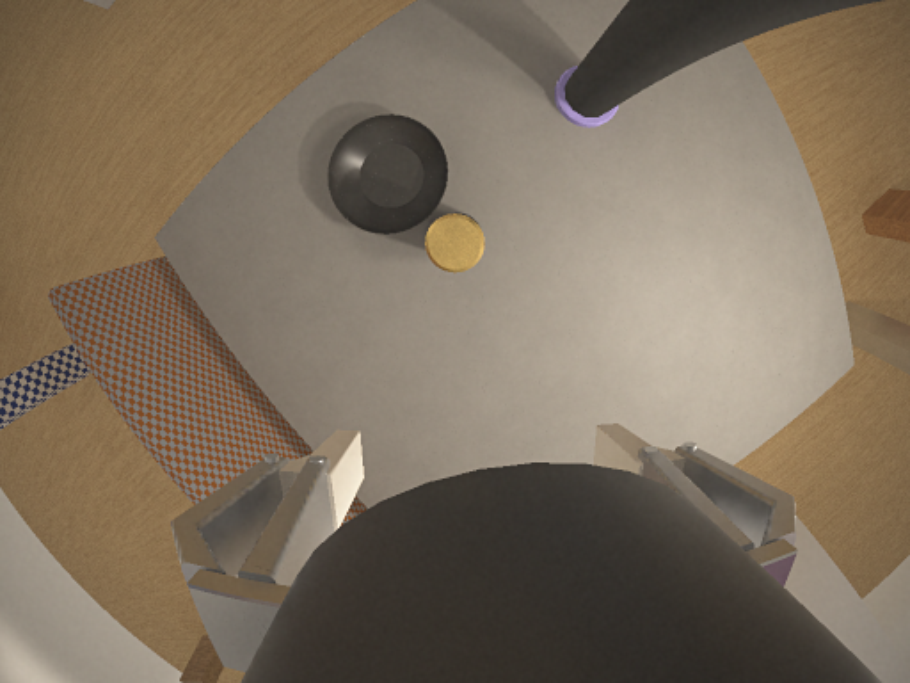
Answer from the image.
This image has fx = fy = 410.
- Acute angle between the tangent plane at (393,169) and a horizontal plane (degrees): 0 degrees
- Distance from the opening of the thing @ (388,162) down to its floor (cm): 3.4 cm
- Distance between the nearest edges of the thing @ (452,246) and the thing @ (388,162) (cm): 1.3 cm
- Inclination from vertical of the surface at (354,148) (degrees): 48 degrees
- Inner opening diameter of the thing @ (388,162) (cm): 15.9 cm
